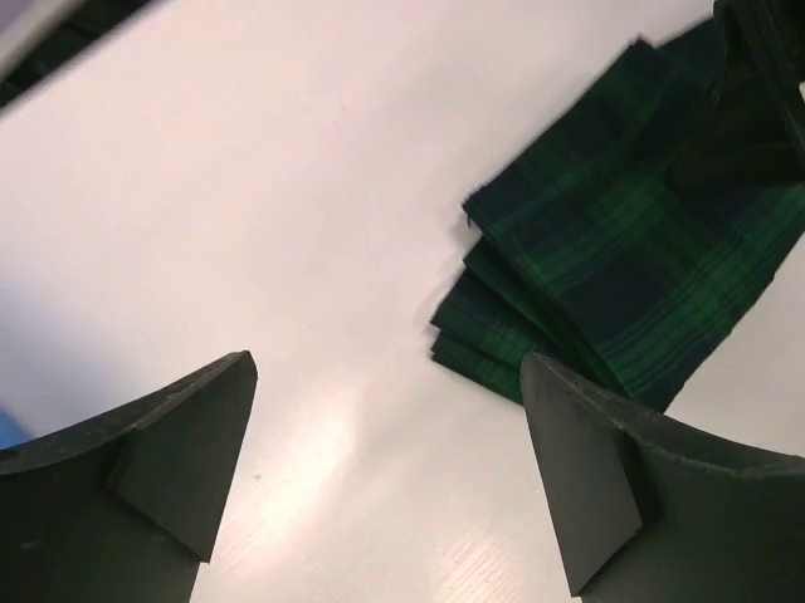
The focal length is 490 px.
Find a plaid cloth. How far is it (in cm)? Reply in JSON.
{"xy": [627, 277], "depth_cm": 34.4}
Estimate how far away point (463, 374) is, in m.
0.371
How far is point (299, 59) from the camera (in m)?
0.450
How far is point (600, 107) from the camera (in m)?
0.391
